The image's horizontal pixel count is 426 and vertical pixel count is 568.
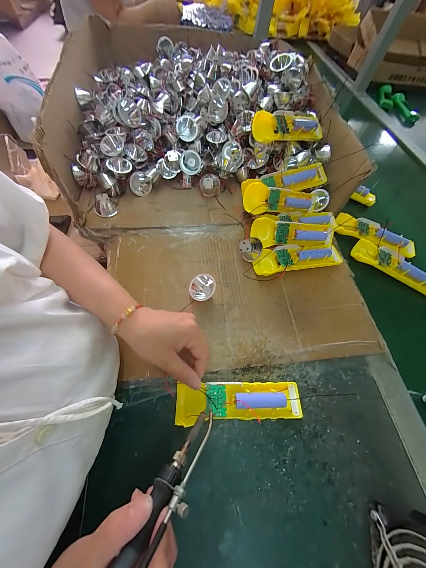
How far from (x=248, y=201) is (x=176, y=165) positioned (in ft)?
0.568

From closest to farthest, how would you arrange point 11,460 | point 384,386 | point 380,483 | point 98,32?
1. point 11,460
2. point 380,483
3. point 384,386
4. point 98,32

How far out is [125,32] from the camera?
0.476 m

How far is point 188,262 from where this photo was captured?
0.376 metres

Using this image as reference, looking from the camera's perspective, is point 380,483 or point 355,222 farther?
point 355,222

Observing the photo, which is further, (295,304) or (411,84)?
(411,84)

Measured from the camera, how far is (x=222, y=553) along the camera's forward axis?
218 millimetres

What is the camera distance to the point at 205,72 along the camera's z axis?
1.428 feet

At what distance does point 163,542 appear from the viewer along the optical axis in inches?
6.16

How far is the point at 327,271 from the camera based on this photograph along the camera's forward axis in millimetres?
373

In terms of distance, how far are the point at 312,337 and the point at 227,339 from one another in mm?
129

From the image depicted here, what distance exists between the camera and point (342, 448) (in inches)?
10.21

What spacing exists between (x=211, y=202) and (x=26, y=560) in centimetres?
47.7

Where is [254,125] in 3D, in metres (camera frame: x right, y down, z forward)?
(0.071, -0.272, 0.358)

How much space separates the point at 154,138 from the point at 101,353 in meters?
0.414

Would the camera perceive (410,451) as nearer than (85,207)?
Yes

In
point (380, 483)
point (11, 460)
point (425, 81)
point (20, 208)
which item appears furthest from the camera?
point (425, 81)

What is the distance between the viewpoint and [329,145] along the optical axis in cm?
39.8

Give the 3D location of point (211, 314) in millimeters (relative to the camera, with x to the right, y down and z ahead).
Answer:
(-2, 49, 336)

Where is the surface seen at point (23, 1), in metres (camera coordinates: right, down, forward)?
(-1.165, -1.732, 1.283)

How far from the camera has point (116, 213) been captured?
389mm

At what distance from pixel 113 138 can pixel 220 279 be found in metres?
0.311

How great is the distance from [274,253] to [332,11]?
1.004 metres
